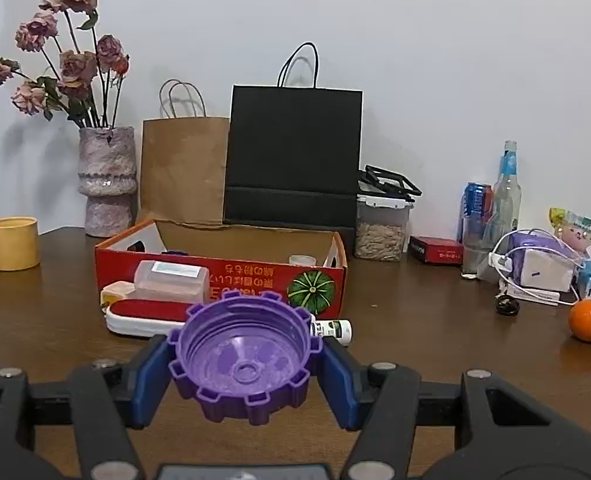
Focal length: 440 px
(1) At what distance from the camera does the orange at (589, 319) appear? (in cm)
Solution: 48.6 cm.
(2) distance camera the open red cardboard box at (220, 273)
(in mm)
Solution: 532 mm.
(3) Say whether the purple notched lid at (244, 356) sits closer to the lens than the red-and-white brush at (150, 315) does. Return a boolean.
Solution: True
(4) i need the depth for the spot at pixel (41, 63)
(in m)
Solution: 0.914 m.
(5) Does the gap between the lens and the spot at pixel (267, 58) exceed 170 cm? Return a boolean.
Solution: False
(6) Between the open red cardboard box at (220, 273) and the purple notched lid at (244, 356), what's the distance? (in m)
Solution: 0.403 m.
